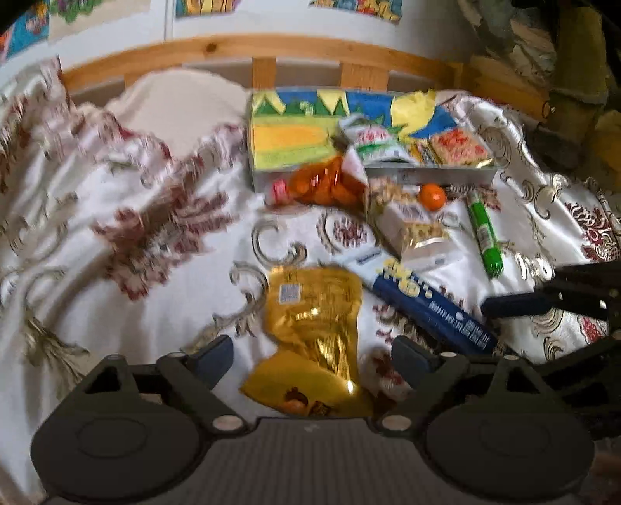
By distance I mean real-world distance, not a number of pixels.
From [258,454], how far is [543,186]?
47.5cm

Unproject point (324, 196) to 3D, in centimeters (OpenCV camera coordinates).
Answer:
(1.1, -7.7, 29.3)

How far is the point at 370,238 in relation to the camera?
270mm

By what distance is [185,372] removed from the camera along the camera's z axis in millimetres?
85

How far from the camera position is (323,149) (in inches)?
15.02

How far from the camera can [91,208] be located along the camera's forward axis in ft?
0.658

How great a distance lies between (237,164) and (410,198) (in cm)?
22.2

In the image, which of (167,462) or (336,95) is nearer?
(167,462)

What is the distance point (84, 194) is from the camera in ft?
0.677

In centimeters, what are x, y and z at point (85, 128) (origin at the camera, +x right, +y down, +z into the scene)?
(-31.3, -19.5, 26.5)

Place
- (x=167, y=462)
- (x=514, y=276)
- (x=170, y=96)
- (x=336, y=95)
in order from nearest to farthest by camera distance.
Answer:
(x=167, y=462), (x=514, y=276), (x=170, y=96), (x=336, y=95)

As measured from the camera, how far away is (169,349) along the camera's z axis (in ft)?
0.530

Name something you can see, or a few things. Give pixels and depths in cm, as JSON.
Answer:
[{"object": "wooden headboard", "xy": [311, 51], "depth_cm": 45.9}, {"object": "gold foil packet", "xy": [316, 311], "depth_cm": 17.1}]

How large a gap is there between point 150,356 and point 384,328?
0.149 metres

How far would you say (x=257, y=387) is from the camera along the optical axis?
14.1 cm

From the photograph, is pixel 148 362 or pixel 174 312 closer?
pixel 148 362

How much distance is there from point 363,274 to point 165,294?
0.145 metres

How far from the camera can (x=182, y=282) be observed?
8.03 inches
